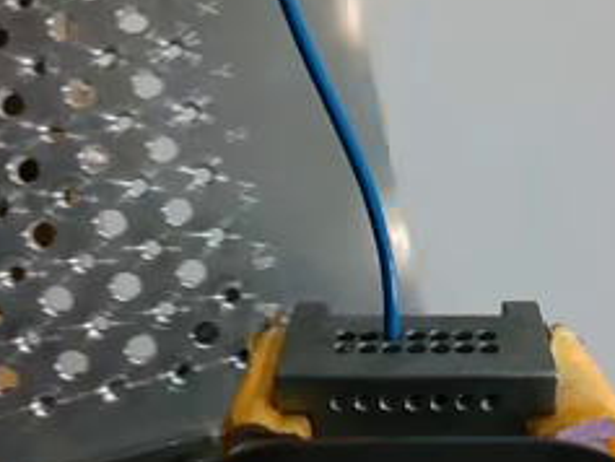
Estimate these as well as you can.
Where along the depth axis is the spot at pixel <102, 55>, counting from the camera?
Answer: 0.249 m.
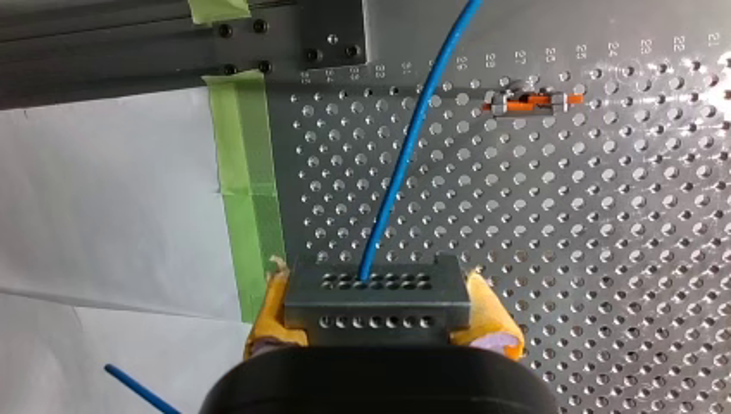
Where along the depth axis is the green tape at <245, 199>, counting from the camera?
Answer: 0.441 m.
